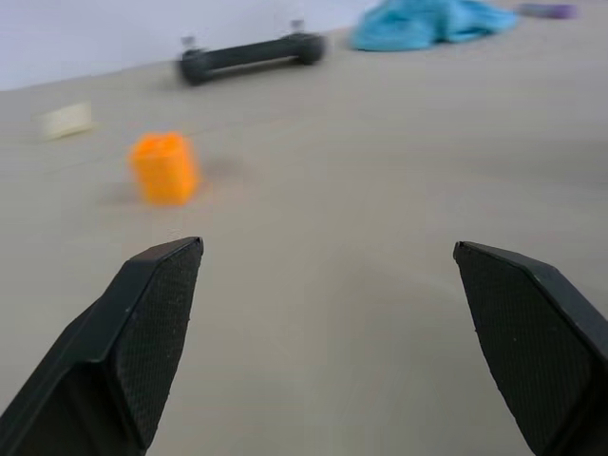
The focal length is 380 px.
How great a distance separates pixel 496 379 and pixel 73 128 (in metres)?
0.472

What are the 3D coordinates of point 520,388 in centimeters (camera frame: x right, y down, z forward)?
(4.2, 3.1, 7.2)

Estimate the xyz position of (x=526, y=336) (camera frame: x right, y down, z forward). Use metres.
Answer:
(0.043, 0.021, 0.071)

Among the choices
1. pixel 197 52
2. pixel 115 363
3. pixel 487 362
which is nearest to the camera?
pixel 115 363

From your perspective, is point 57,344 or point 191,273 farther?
point 191,273

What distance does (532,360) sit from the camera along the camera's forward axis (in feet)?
0.227

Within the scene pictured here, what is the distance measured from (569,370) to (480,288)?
0.030 metres

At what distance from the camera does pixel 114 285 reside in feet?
0.223

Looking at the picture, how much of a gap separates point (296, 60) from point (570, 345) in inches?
22.96

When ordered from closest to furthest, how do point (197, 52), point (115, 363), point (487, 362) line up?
point (115, 363) → point (487, 362) → point (197, 52)

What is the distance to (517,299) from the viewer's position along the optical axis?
0.074 metres

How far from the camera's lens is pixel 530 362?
69 mm

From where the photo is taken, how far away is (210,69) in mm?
527

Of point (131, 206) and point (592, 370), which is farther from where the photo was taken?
point (131, 206)

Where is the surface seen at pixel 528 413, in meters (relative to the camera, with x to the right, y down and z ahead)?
(0.042, 0.035, 0.069)

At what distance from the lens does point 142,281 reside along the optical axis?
0.069 meters

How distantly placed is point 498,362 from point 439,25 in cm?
62.2

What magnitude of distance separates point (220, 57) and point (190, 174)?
1.063ft

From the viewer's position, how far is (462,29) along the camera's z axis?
555 mm

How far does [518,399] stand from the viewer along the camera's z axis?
72 millimetres

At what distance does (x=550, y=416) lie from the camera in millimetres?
64

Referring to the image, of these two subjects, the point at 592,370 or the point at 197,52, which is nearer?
the point at 592,370
